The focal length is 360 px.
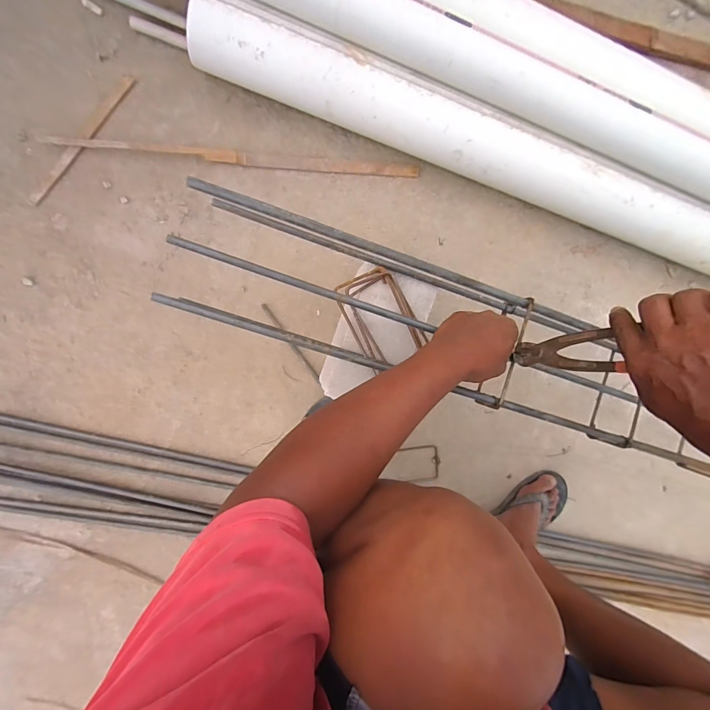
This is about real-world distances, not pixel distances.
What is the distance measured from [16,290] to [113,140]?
0.312 metres

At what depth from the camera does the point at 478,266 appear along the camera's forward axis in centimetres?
73.7

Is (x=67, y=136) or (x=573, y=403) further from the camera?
(x=573, y=403)

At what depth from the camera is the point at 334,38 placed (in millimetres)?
547

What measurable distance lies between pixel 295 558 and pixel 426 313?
0.363 m

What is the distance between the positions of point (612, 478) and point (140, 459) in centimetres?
100.5

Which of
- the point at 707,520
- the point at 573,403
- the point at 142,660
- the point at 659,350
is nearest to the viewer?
the point at 142,660

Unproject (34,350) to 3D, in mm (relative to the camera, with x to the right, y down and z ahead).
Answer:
(-565, -7, 627)

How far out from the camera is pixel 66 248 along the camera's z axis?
0.627m

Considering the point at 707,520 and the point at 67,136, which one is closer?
the point at 67,136

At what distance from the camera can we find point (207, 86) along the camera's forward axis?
63.8 cm

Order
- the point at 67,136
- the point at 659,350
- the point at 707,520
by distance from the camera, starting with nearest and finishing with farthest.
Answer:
the point at 659,350 < the point at 67,136 < the point at 707,520

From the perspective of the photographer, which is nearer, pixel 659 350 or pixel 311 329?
pixel 659 350

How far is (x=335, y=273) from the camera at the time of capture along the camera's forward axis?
2.273 feet

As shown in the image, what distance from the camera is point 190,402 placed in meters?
0.674

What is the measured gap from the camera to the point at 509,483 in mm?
772

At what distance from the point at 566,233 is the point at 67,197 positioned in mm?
970

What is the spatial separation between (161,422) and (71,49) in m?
0.663

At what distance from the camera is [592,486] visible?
2.669 ft

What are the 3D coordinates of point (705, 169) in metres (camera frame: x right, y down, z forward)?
(0.600, -0.318, 0.607)

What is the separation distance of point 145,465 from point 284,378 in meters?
0.302

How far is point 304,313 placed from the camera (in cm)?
68.1

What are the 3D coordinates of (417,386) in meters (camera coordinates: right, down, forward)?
(0.057, 0.029, 0.323)
